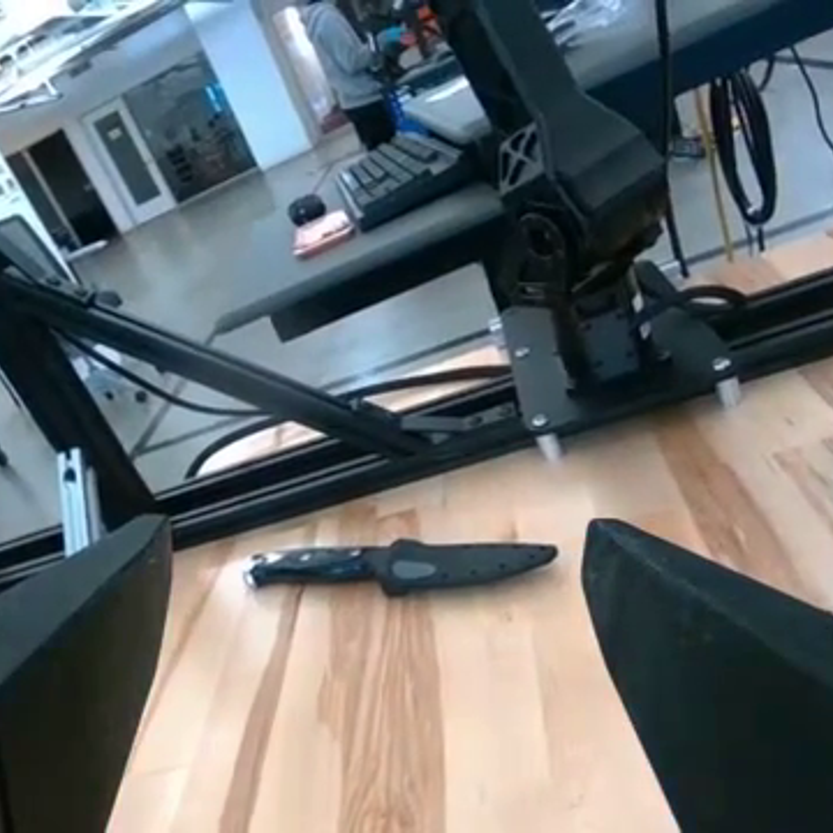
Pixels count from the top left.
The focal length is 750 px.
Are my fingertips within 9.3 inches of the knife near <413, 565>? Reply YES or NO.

NO.

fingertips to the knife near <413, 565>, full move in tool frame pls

Right 1.8 inches / down 6.5 inches / forward 10.3 inches.

